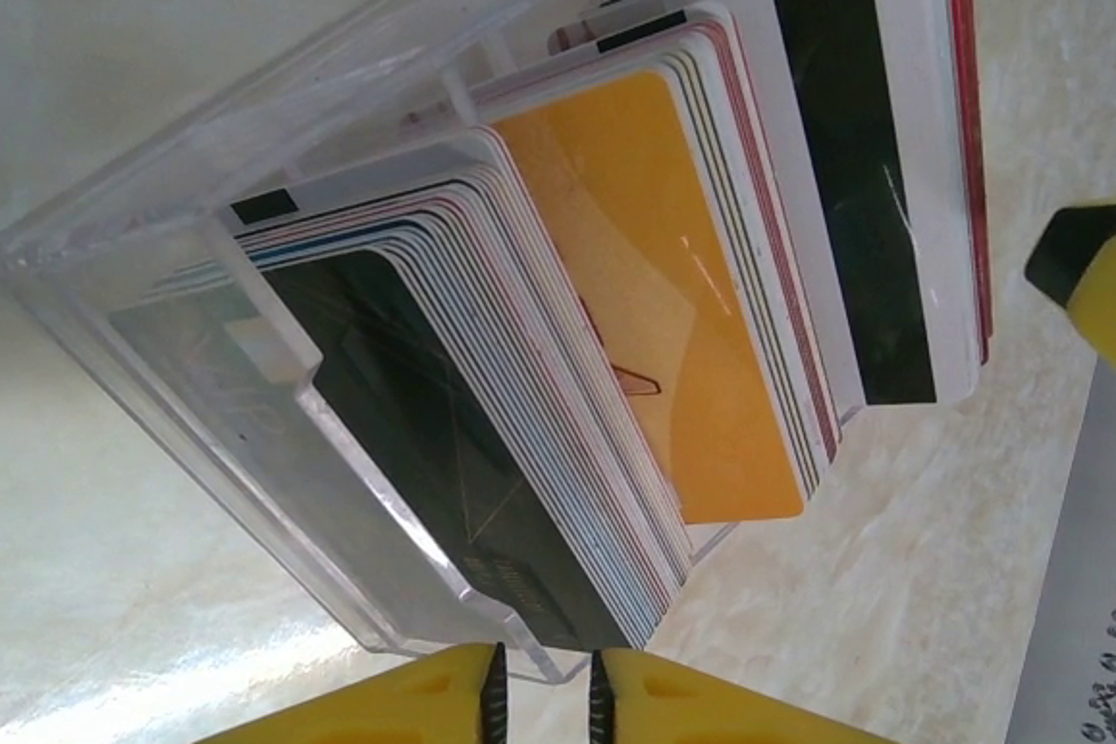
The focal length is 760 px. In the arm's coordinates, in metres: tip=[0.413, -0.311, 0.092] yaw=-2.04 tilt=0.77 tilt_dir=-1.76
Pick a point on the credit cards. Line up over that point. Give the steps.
Credit cards: at (683, 303)
Going straight down, the gripper lands at: (342, 544)
Error right in the image: about 0.034 m
Error up in the image: about 0.043 m
Image right, in the arm's axes = (cos(yaw), sin(yaw)) = (cos(-2.04), sin(-2.04)) = (-0.452, -0.892)
Image up, in the arm's axes = (-sin(yaw), cos(yaw)) = (0.892, -0.452)
Move = error right * image right + error up * image up = 0.034 * (-0.452, -0.892) + 0.043 * (0.892, -0.452) = (0.023, -0.050) m
New position = tip + move = (0.413, -0.311) + (0.023, -0.050) = (0.436, -0.361) m
Length of the move = sqrt(0.023^2 + (-0.050)^2) = 0.055 m
Lined up before the move (within 0.02 m)? 0.055 >= 0.02, so no
